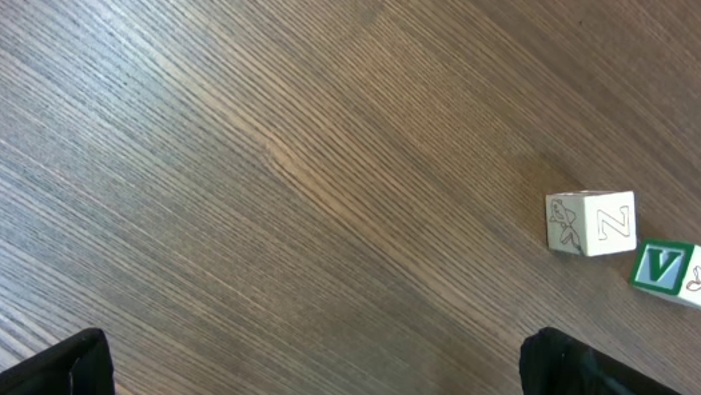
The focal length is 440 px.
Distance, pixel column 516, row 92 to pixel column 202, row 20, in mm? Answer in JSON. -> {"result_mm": 166}
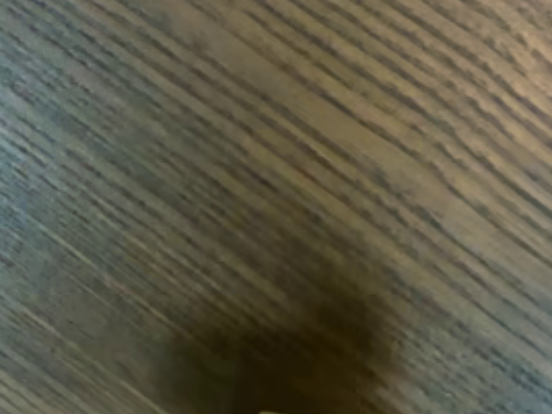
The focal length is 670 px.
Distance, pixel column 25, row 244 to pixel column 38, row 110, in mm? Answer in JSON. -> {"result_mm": 24}
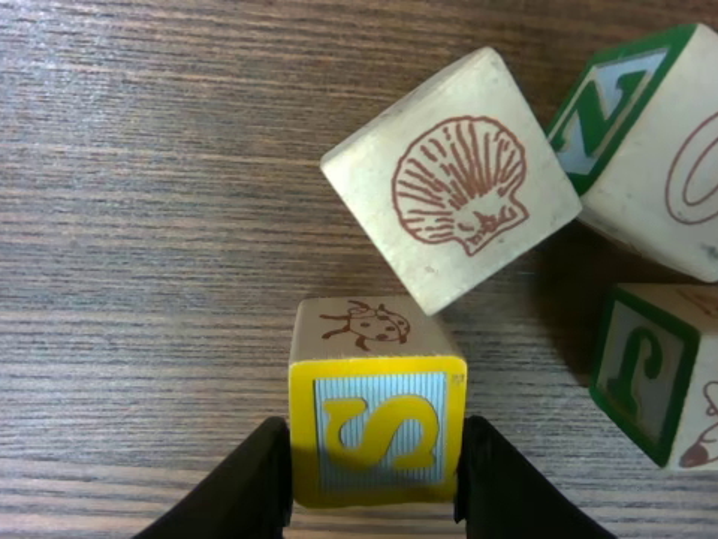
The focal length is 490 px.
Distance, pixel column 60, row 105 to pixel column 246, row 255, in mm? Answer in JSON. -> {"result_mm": 44}
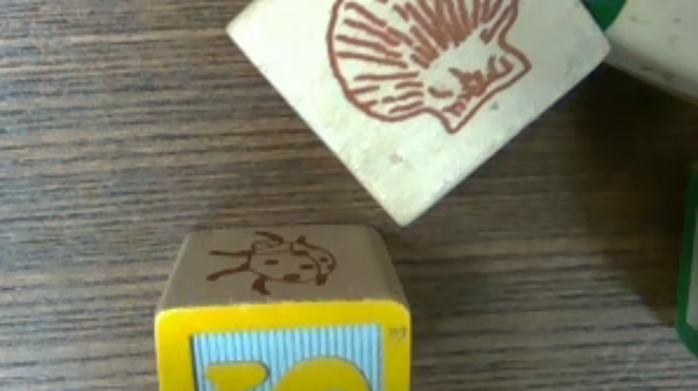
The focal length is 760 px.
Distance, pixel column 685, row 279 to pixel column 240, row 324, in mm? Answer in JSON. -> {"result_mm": 72}
